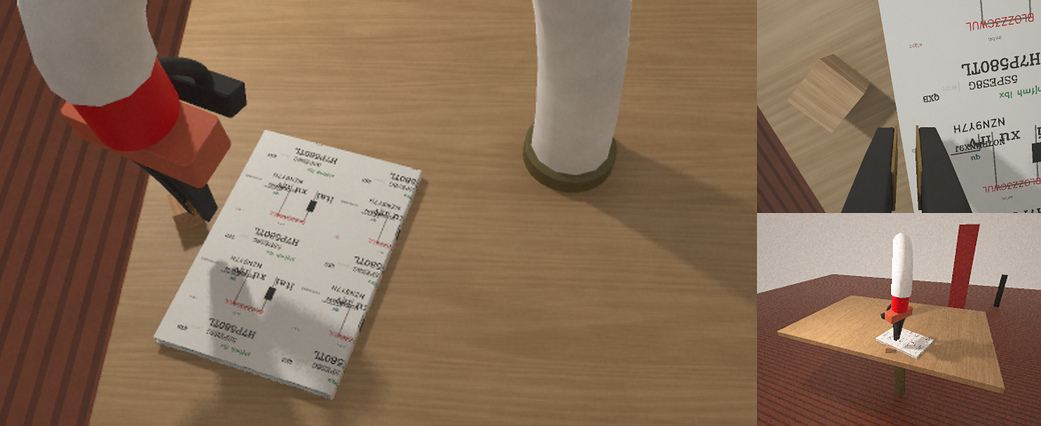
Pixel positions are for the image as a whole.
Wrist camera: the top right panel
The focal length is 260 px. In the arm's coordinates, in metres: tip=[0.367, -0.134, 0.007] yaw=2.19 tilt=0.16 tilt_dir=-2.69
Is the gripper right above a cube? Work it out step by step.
Cube: pixel (829, 92)
Where the gripper would land: (904, 110)
Error right in the image ~ -0.037 m
Error up in the image ~ 0.015 m
Image right, in the arm's axes = (cos(yaw), sin(yaw)) = (cos(2.19), sin(2.19)) = (-0.580, 0.814)
Image up, in the arm's axes = (-sin(yaw), cos(yaw)) = (-0.814, -0.580)
Move = error right * image right + error up * image up = -0.037 * (-0.580, 0.814) + 0.015 * (-0.814, -0.580) = (0.009, -0.039) m
New position = tip + move = (0.367, -0.134) + (0.009, -0.039) = (0.376, -0.173) m
Length of the move = sqrt(0.009**2 + (-0.039)**2) = 0.040 m
Lined up (within 0.02 m)? 0.040 >= 0.02, so no
